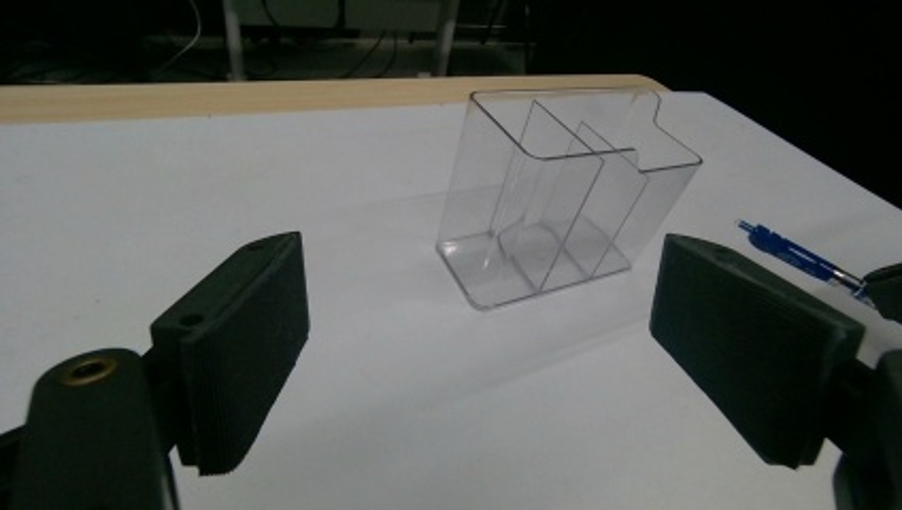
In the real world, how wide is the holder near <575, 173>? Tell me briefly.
Somewhere near 5.2in.
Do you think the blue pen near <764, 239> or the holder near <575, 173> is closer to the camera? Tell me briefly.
The holder.
